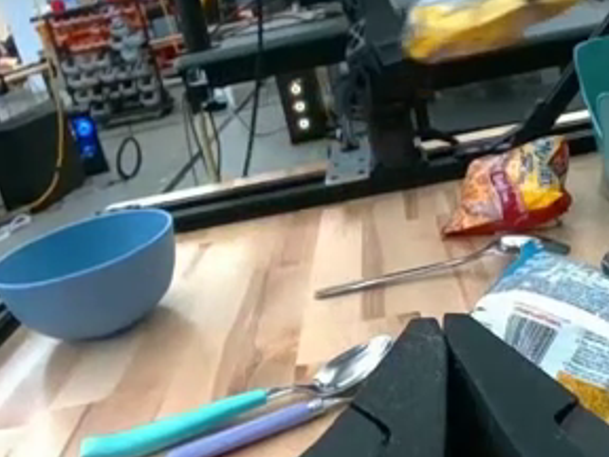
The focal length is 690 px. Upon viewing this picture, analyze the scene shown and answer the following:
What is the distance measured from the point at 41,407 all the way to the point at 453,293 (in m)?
0.30

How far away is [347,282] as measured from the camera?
0.55m

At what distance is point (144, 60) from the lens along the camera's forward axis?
4.79 metres

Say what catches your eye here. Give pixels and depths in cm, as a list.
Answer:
- red packet (514,187): 56.5 cm

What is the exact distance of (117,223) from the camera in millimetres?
634

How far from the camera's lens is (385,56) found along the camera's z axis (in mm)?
685

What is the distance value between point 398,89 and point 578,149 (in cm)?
20.2

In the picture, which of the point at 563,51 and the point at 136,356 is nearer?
the point at 136,356

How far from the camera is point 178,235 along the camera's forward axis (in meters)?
0.75

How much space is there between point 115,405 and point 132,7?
15.122 feet

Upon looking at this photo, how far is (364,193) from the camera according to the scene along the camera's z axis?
728 millimetres

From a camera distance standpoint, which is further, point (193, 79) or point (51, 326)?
point (193, 79)

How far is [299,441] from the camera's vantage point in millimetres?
384

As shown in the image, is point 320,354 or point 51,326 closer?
point 320,354

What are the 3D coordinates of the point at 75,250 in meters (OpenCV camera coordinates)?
(-0.202, 0.020, 0.634)

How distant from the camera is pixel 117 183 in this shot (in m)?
3.91

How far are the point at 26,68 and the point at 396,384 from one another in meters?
4.82

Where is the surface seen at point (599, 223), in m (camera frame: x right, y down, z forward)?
(0.243, -0.004, 0.543)
